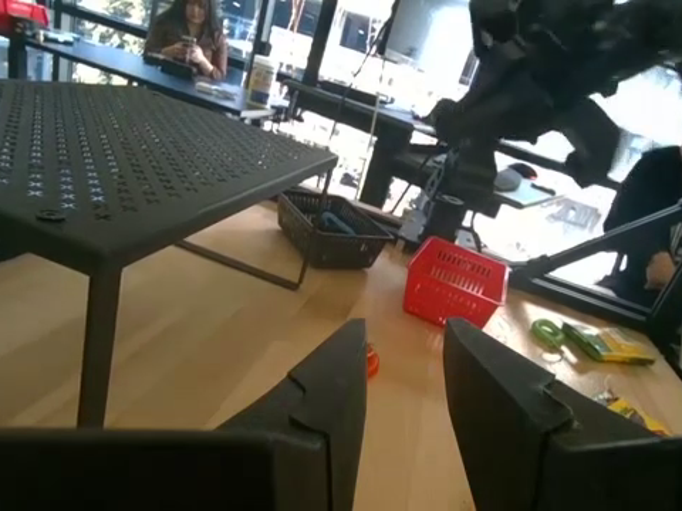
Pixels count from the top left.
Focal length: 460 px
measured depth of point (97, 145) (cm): 27.7
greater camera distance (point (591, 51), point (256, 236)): point (256, 236)
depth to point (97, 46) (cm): 250.5
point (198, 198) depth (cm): 24.3
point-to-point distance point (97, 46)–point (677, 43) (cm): 284.8
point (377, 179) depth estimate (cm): 128.9
